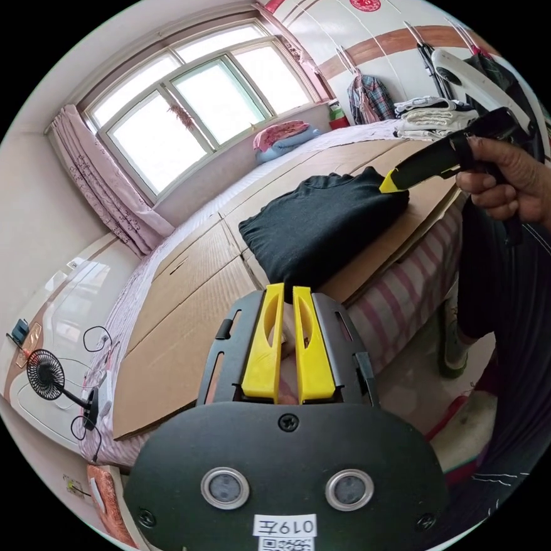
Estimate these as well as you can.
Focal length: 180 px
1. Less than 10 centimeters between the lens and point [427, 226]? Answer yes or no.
No
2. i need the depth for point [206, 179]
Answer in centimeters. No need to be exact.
Point [206, 179] lies at roughly 224 centimeters from the camera.
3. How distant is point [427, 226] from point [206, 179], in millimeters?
The actual distance between point [206, 179] and point [427, 226] is close to 2701 millimeters.
